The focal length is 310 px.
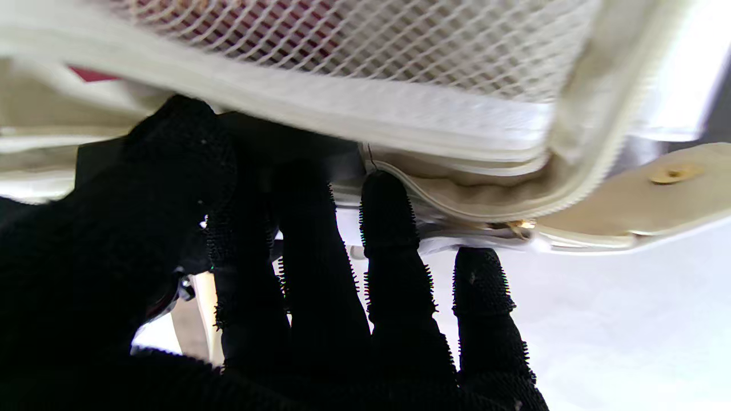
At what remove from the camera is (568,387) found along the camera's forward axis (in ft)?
1.299

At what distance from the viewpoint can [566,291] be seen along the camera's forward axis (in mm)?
388

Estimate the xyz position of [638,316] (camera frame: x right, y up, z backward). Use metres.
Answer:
(0.321, -0.114, -0.350)

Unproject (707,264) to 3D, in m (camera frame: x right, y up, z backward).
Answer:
(0.361, -0.049, -0.314)

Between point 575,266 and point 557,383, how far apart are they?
0.158 metres

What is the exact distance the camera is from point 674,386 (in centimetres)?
33.8

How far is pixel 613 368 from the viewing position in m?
0.368

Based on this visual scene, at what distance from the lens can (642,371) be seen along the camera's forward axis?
35.3 cm

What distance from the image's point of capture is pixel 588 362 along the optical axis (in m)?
0.382

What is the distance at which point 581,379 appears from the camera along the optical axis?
388 millimetres

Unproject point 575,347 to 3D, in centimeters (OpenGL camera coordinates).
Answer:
(27.4, -16.5, -38.8)

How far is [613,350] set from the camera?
0.367 metres

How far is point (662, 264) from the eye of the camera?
1.100 ft
